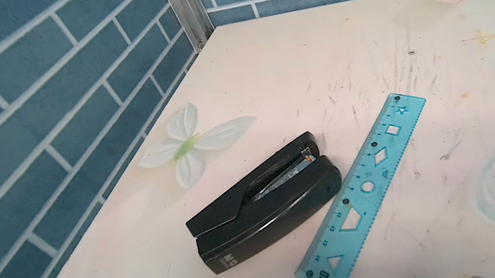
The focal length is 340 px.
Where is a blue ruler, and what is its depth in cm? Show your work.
Position in the image: (363, 195)
Edge pixels: (344, 181), (382, 200)
Span in pixels = sqrt((382 - 344)^2 + (200 - 181)^2) = 42 px
True span ≈ 2.7 cm
Depth = focal length * true span / span in pixels = 340 * 2.7 / 42 = 21.9 cm
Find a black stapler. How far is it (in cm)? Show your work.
Position in the image: (264, 204)
Edge pixels: (200, 255), (328, 158)
Span in pixels = sqrt((328 - 200)^2 + (255 - 158)^2) = 161 px
True span ≈ 9.6 cm
Depth = focal length * true span / span in pixels = 340 * 9.6 / 161 = 20.3 cm
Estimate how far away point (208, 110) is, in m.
0.349
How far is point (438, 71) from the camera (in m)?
0.290
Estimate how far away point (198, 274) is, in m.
0.222
